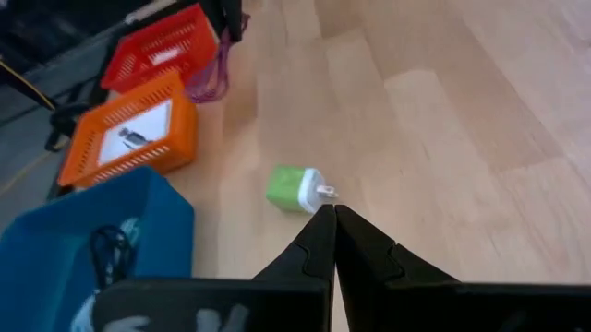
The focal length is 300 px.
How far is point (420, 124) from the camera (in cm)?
26.2
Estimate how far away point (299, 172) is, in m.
0.244
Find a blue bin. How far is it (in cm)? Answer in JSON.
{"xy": [48, 281], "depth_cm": 31.6}
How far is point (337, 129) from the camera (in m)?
0.294
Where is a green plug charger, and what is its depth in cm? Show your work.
Location: (298, 190)
Edge pixels: (267, 185), (336, 193)
Apparent size = sqrt((336 - 267)^2 + (193 - 185)^2) = 69 px
Real size ≈ 5.7 cm
Distance = focal length * real size / apparent size = 300 * 5.7 / 69 = 24.8 cm
